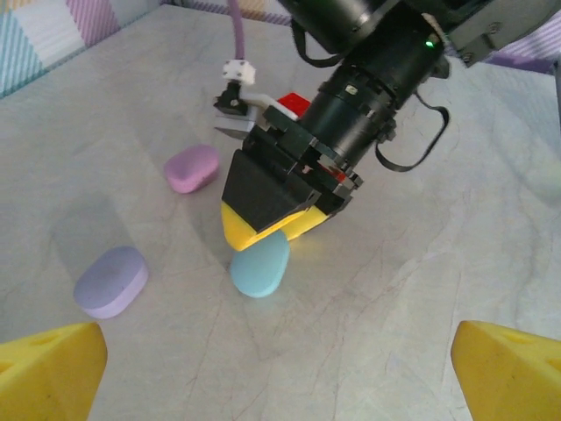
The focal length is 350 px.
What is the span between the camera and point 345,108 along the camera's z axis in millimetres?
231

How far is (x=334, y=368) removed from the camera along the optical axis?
0.813ft

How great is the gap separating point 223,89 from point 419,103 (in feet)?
0.891

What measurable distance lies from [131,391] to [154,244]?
12.5cm

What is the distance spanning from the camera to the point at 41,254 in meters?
0.313

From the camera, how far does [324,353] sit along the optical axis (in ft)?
0.835

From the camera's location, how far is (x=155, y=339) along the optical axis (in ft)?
0.861

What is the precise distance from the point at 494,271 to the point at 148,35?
0.634m

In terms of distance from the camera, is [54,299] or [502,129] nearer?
[54,299]

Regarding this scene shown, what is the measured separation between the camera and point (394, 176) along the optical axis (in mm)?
372

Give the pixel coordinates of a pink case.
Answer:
[191, 167]

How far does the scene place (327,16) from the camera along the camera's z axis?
201 mm

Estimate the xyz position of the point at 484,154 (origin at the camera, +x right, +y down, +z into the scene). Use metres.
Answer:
(0.241, -0.066, 0.394)

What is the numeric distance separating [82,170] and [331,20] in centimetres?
31.7

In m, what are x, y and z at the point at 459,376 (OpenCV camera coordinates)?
(0.048, 0.043, 0.088)

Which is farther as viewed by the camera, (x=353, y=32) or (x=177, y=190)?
(x=177, y=190)

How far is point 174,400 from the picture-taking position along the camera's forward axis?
236 mm

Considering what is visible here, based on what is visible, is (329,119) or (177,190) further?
(177,190)
